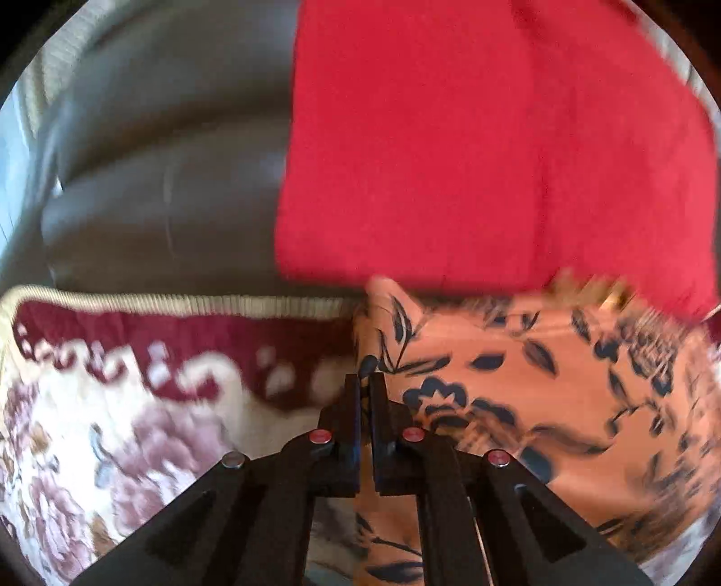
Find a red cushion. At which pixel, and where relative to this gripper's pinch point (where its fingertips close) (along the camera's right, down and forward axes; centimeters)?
(473, 149), offset (9.8, -17.3, 6.7)

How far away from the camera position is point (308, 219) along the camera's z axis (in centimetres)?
21.6

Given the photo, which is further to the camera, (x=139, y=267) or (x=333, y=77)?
(x=139, y=267)

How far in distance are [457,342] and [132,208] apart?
0.34 meters

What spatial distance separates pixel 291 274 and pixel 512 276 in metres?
0.20

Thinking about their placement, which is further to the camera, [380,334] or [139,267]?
[139,267]

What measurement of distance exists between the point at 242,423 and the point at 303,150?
20.7cm

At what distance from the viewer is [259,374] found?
16.9 cm

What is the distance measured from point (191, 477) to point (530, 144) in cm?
37.7

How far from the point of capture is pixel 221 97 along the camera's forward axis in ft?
0.63

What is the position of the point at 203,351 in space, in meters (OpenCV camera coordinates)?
(-0.116, 0.032, 0.182)

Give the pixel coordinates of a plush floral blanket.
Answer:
(112, 428)

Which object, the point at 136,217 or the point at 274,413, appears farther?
the point at 136,217

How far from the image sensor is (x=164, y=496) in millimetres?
111

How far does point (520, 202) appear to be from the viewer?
21.1 centimetres

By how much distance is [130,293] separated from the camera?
0.774ft

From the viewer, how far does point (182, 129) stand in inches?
7.85

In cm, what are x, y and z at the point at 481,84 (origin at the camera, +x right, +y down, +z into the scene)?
(11.2, -20.9, 17.6)

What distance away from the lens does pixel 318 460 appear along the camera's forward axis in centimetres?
7.0
